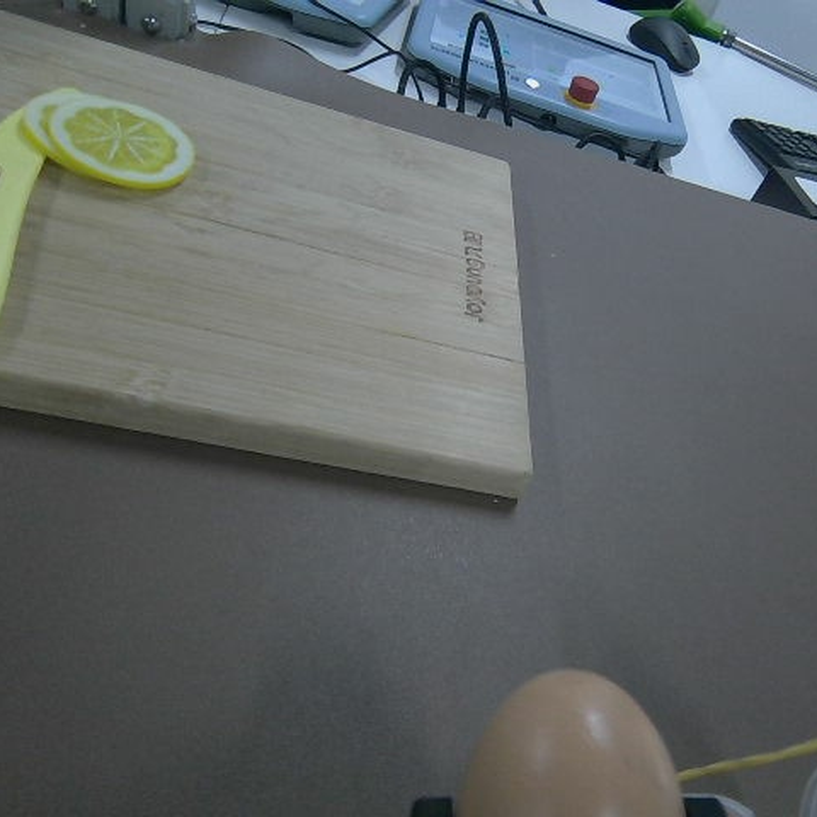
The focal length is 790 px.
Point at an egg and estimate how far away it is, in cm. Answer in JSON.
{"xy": [569, 748], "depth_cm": 15.0}
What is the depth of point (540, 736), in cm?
15.3
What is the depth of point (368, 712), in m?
0.242
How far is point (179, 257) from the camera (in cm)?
32.1
